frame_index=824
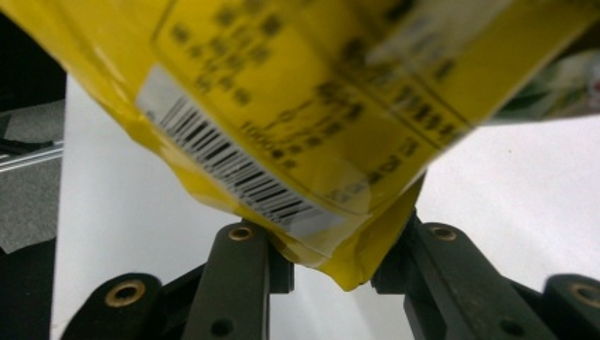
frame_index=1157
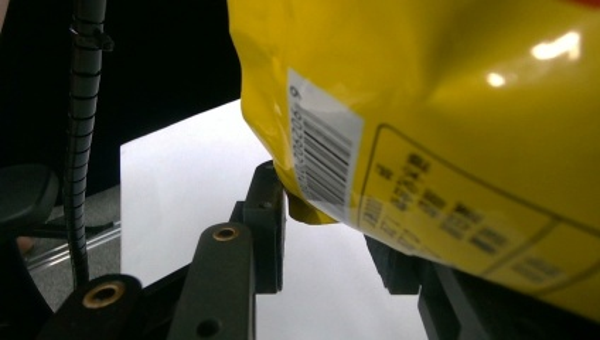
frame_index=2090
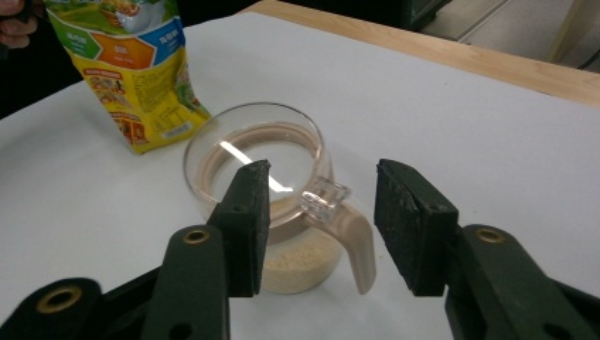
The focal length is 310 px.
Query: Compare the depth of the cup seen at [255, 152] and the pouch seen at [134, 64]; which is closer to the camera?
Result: cup
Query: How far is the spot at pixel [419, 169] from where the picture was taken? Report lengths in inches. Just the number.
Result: 10.5
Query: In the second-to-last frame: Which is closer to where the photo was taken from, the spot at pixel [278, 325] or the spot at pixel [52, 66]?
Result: spot at pixel [278, 325]
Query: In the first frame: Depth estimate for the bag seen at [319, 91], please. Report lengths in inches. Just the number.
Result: 1.7
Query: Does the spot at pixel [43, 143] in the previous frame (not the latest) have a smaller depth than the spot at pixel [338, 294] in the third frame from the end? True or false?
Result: false
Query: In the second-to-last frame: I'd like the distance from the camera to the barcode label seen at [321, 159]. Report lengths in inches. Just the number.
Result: 2.4
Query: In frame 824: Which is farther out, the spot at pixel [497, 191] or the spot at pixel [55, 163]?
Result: spot at pixel [55, 163]
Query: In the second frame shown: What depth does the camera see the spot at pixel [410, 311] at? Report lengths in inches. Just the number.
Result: 7.7
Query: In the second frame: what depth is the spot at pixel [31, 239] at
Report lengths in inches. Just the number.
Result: 49.1
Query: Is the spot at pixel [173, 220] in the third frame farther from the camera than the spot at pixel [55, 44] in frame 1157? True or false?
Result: false
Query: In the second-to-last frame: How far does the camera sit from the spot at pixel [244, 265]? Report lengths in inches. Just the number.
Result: 2.5
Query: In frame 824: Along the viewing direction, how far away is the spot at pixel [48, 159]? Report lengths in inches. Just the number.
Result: 42.4
